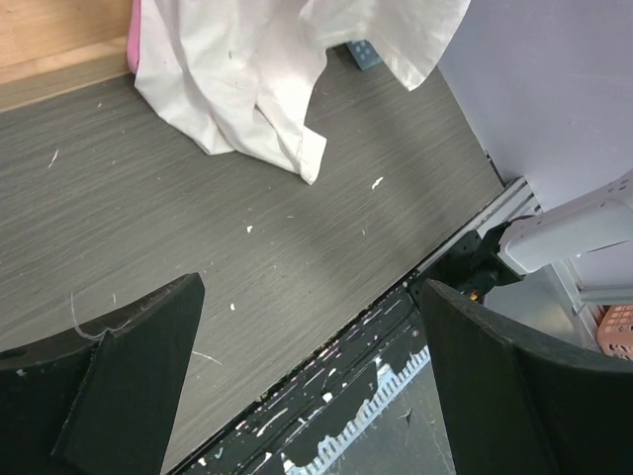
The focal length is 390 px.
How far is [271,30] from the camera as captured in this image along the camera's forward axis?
20.48 inches

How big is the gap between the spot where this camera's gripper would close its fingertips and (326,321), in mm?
421

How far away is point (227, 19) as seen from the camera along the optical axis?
1.531 ft

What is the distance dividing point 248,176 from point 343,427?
14.76 inches

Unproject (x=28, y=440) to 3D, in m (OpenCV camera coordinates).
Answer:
(-0.048, 0.033, 0.063)

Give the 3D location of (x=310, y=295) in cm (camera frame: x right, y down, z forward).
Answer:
(-0.9, 8.0, 55.4)

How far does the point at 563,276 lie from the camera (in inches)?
31.80

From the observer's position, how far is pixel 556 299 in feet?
2.615

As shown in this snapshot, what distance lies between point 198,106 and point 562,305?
795 millimetres

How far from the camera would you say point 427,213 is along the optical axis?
681mm

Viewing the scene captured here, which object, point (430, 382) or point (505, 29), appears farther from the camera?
point (505, 29)

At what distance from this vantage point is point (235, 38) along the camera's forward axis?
0.494 m

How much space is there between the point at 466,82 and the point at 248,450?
0.772 meters

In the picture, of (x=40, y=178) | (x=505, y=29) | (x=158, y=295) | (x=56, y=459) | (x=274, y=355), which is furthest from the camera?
(x=505, y=29)

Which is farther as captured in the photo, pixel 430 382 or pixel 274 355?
pixel 430 382

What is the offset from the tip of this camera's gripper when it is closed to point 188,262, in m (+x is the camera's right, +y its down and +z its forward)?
(-0.159, 0.013, 0.337)

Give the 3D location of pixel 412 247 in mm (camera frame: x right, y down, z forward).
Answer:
(162, 15, 653)

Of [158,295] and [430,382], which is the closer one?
[158,295]

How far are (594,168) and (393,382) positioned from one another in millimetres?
541

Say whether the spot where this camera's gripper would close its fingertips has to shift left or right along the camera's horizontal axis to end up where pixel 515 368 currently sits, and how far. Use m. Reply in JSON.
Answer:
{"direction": "right", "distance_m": 0.043}

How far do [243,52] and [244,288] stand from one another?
316 millimetres

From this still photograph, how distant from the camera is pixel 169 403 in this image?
0.383ft

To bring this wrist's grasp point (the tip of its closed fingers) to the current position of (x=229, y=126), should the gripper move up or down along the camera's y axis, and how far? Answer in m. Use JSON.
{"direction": "up", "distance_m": 0.162}

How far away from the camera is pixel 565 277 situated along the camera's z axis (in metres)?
0.808

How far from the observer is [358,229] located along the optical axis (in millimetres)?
610

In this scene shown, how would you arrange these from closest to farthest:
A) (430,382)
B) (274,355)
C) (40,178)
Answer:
(40,178) → (274,355) → (430,382)

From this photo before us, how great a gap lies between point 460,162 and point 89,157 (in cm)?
61.8
